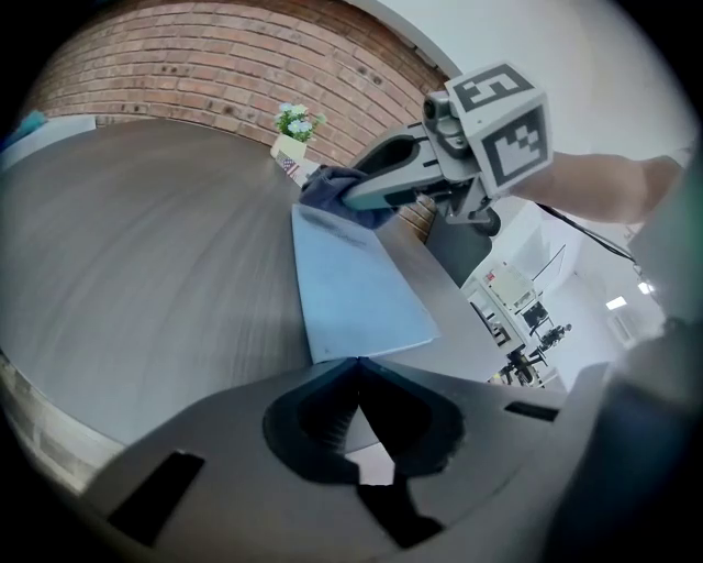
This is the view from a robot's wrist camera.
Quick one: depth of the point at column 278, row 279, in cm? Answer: 12.8 cm
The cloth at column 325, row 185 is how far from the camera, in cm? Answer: 14.4 cm
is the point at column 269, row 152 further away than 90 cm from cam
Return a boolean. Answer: false
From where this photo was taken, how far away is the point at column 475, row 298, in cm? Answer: 116.6 cm
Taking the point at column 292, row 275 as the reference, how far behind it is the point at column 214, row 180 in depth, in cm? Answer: 3.1 cm
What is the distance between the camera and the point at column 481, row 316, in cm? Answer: 81.2 cm
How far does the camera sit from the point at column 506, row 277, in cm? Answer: 99.8 cm
